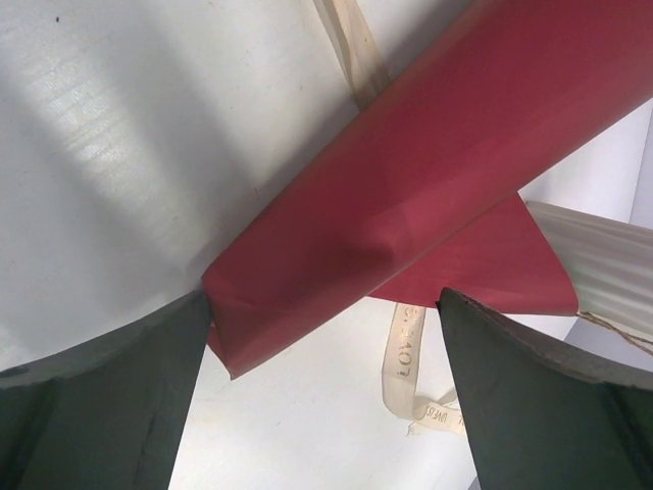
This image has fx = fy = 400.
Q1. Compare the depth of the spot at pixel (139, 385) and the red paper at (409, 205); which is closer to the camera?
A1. the spot at pixel (139, 385)

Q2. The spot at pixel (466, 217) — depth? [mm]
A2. 175 millimeters

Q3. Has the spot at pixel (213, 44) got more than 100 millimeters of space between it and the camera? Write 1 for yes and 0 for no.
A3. 1

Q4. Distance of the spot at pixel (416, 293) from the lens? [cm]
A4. 24.2 centimeters

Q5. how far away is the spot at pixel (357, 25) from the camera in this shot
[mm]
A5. 174 millimeters

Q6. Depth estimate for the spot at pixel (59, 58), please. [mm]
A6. 111 millimeters

